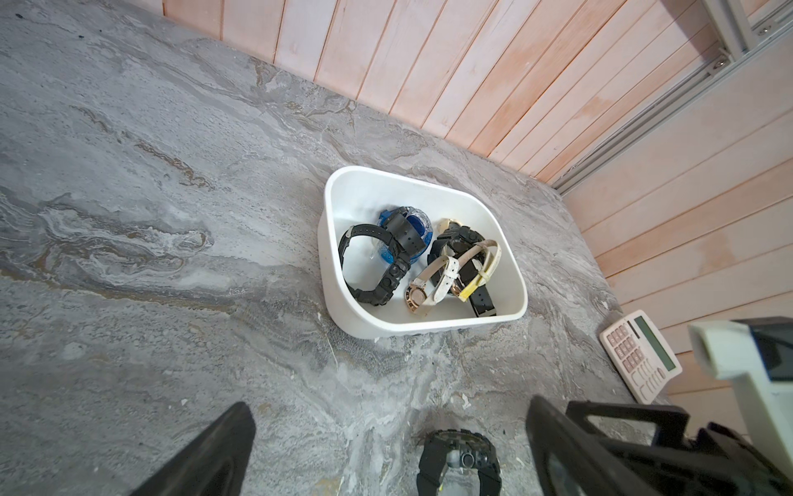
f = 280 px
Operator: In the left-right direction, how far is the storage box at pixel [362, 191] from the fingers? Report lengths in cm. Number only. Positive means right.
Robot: -3.0
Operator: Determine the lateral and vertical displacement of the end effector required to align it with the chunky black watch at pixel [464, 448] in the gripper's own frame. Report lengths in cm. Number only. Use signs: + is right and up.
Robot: (5.9, -13.9)
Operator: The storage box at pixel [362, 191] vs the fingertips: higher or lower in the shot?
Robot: higher
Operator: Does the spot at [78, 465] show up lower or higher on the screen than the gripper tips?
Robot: lower
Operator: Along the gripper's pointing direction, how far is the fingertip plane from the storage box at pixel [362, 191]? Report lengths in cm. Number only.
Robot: 23.8
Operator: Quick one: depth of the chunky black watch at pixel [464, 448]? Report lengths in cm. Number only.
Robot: 21.9
